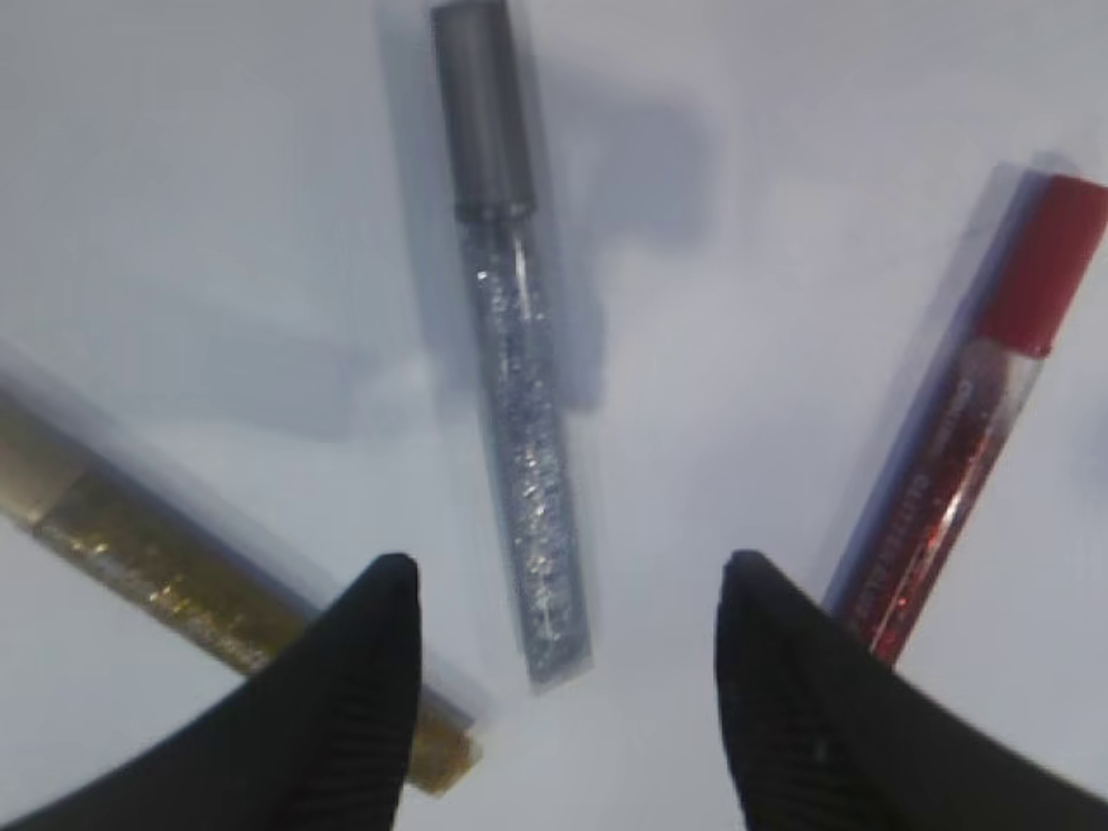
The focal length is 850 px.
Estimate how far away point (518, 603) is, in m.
0.170
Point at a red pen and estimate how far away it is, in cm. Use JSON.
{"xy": [970, 431], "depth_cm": 17.1}
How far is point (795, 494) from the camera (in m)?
0.179
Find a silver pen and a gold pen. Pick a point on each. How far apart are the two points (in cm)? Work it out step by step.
Silver pen: pixel (520, 399), depth: about 15.5 cm
Gold pen: pixel (156, 553), depth: about 14.8 cm
Gap in the image plane: about 6.8 cm
Depth gap = 15.5 - 14.8 = 0.7 cm
Total distance = sqrt(gap in the image plane^2 + depth gap^2) = sqrt(6.8^2 + 0.7^2) = 6.8 cm
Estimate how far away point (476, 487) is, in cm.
16.7
